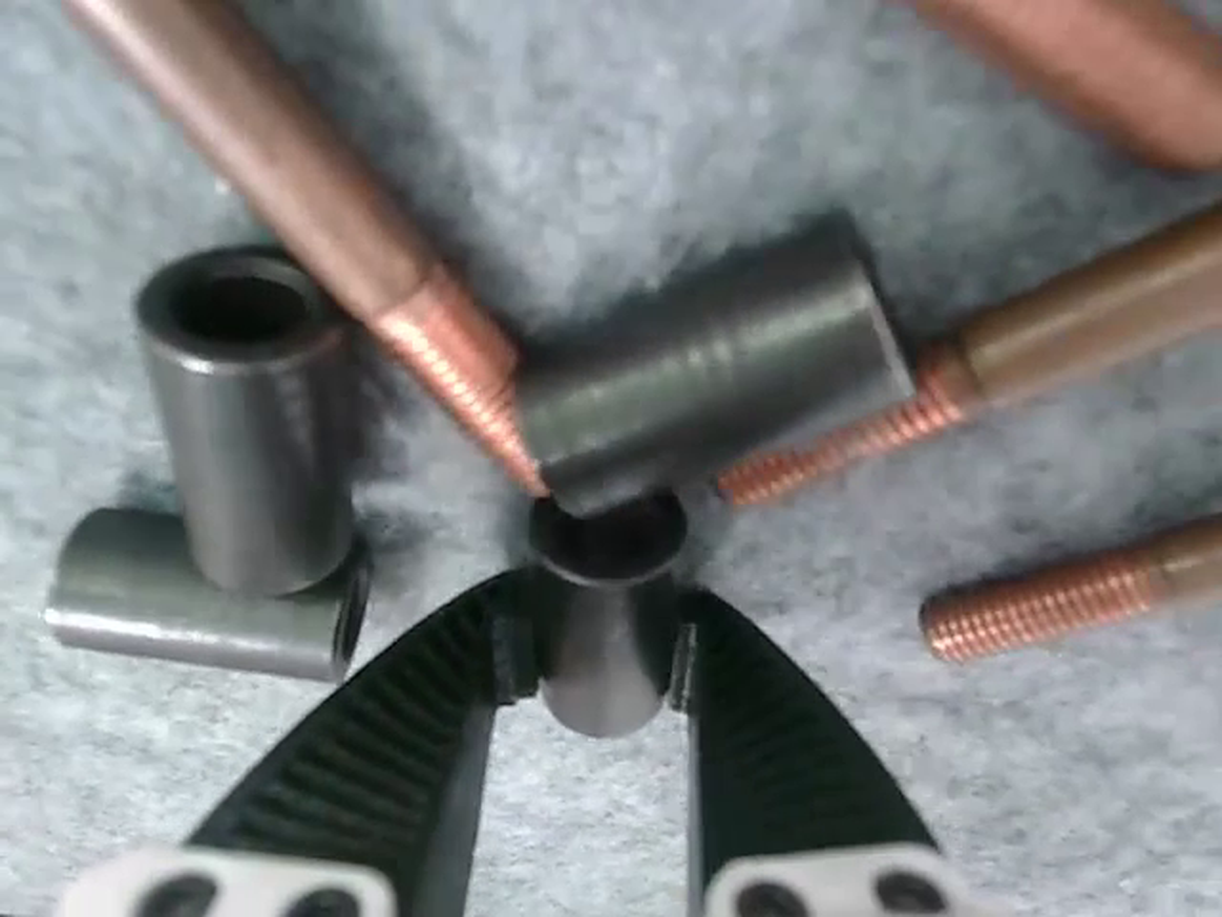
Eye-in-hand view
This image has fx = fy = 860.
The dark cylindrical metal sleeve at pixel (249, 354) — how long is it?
0.042 m

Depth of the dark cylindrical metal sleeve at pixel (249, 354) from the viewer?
0.086 m

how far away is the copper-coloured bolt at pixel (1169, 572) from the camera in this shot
0.110 m

